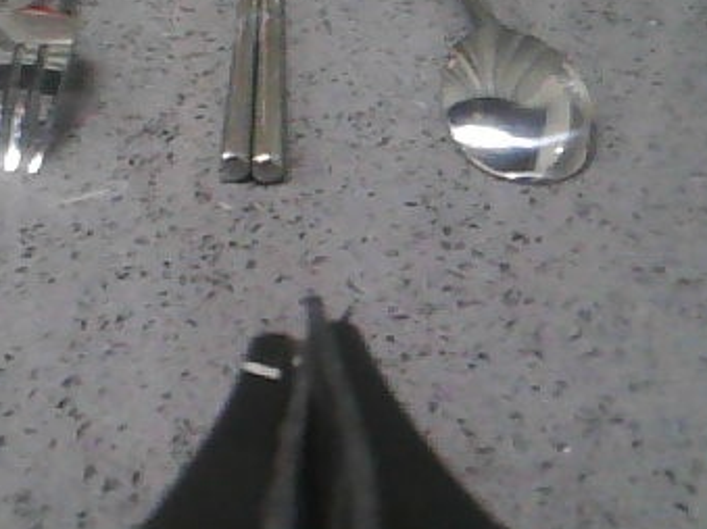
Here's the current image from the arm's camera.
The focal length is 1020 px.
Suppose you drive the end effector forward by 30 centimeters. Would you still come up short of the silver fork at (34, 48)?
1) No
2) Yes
1) No
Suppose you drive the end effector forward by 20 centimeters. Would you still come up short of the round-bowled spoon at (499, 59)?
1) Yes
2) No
2) No
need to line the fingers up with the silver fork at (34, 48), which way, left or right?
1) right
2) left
2) left
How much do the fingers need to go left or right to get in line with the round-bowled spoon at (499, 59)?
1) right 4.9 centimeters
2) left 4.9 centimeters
1) right 4.9 centimeters
